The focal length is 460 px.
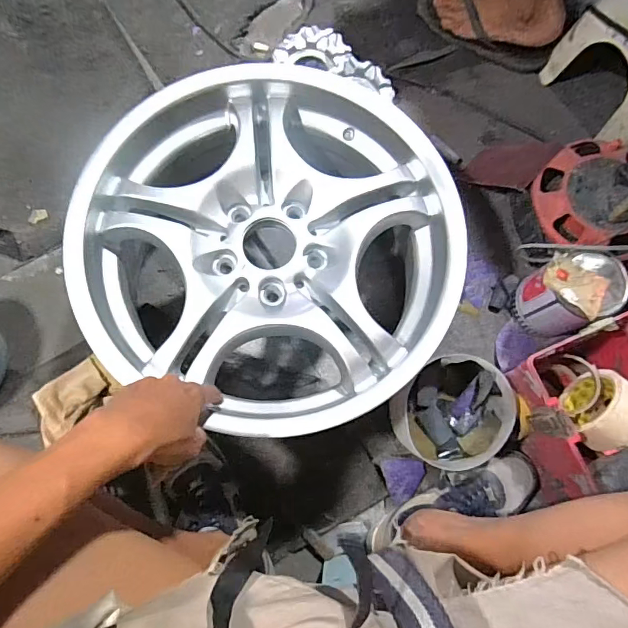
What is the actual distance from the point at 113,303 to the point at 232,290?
0.144 meters

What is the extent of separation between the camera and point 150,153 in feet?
1.964

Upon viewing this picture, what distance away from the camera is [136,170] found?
1.940ft

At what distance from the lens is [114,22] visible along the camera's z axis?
848 millimetres

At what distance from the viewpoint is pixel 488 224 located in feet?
2.576

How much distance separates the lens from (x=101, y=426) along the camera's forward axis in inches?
12.87

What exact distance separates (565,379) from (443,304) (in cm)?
28.0

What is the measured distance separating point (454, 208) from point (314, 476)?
0.412 meters

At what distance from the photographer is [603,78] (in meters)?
0.852

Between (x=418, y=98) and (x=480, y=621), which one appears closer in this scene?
(x=480, y=621)

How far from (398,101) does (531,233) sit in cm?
33.0

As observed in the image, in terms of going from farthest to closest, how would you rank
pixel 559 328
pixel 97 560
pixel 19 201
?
pixel 19 201 → pixel 559 328 → pixel 97 560

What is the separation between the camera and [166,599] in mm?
352

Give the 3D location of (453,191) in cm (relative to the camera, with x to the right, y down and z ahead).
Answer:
(16.5, -14.4, 56.7)

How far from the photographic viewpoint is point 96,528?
372mm

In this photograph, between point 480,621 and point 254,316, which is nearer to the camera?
point 480,621

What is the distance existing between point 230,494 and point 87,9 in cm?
86.6

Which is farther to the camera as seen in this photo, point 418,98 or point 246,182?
point 418,98

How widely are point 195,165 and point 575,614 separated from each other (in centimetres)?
65.9

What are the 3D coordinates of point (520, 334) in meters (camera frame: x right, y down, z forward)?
(0.318, 0.035, 0.725)

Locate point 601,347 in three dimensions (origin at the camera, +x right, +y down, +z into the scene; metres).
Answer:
(0.420, 0.053, 0.688)

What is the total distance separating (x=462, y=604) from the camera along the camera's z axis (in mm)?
392

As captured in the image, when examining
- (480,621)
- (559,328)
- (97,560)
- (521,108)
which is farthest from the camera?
(521,108)
